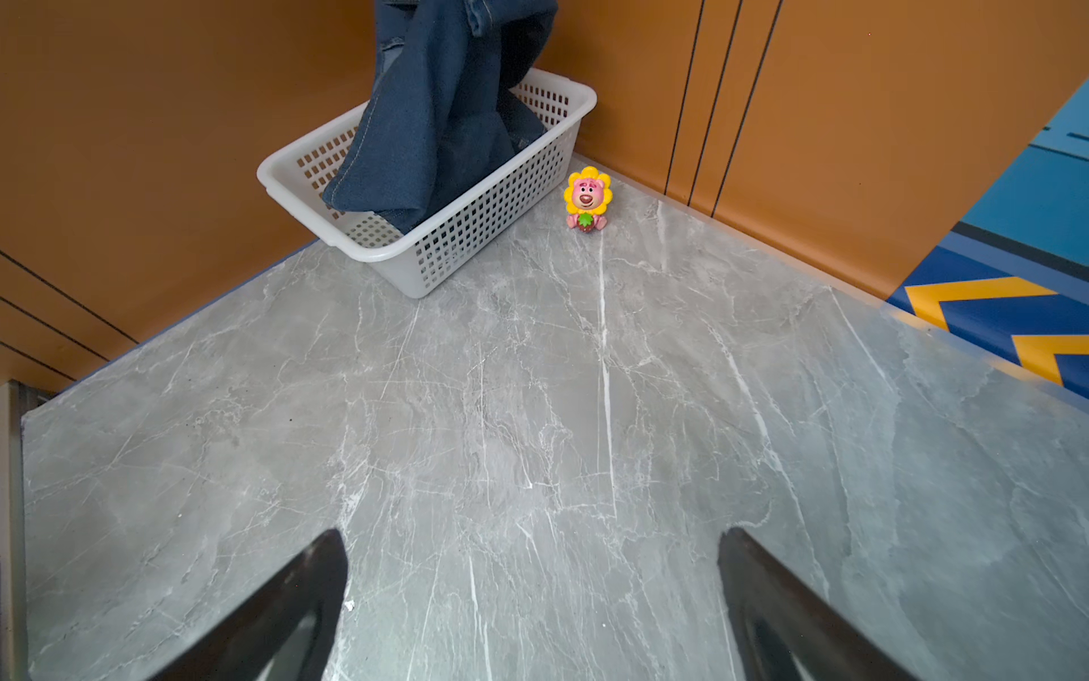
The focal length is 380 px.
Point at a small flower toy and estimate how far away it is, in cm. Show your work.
Location: (587, 194)
Endpoints: (564, 194), (609, 203)
Span in pixels = sqrt((609 - 564)**2 + (203 - 194)**2) = 46 px
Real span ~ 5.5 cm
Depth = focal length * real span / span in pixels = 380 * 5.5 / 46 = 45.4 cm
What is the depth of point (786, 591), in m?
0.07
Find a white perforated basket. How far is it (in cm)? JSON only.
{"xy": [417, 259], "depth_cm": 37.9}
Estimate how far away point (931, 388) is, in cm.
32.7
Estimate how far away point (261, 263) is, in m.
0.53
